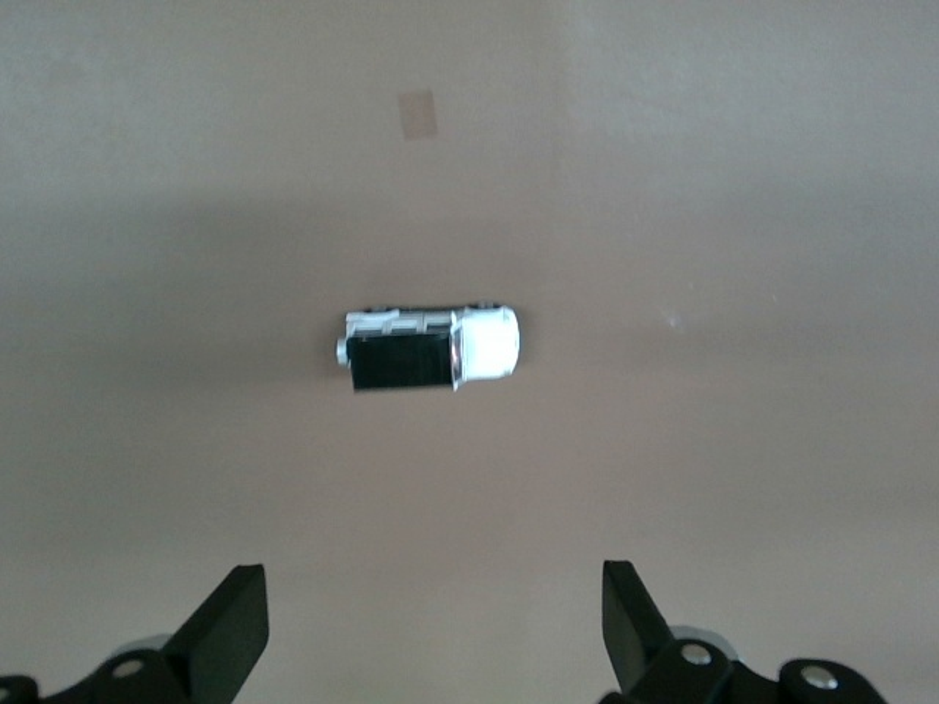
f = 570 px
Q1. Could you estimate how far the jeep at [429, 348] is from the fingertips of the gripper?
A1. Approx. 244 millimeters

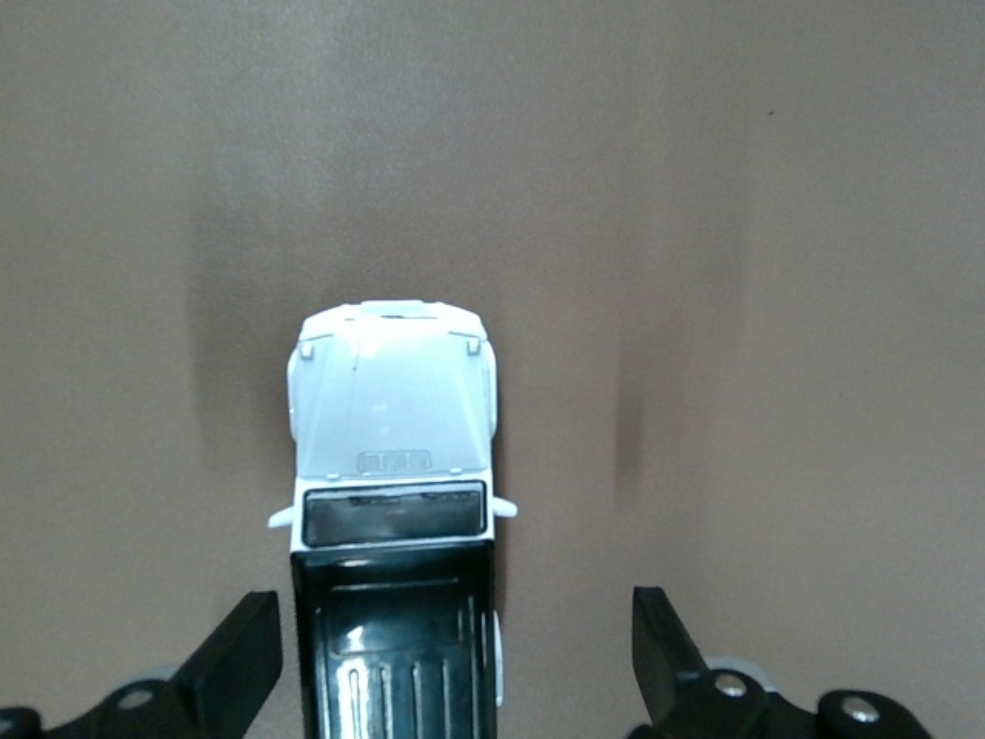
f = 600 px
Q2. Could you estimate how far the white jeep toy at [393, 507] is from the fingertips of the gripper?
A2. Approx. 48 millimeters

